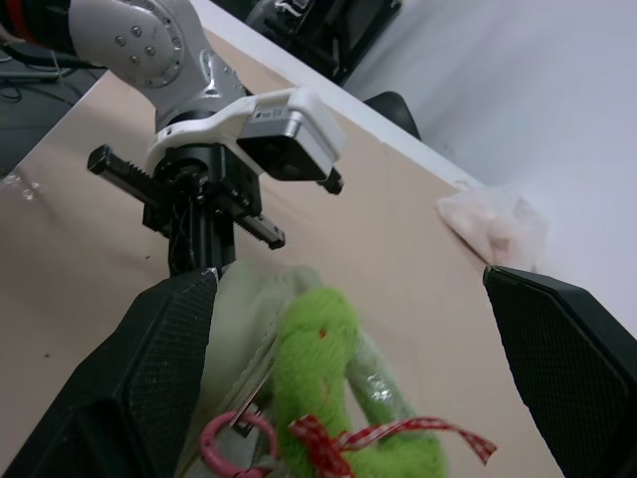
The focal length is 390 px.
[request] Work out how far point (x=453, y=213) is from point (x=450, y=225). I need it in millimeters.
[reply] Approx. 20 mm.
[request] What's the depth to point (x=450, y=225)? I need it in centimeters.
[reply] Approx. 63.5 cm.
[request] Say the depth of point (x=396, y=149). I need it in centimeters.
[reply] Approx. 73.7 cm.
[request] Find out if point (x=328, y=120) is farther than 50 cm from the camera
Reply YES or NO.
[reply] NO.
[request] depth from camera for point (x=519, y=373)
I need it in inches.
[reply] Approx. 3.4 in.
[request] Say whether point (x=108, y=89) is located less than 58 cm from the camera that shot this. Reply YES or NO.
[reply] YES.
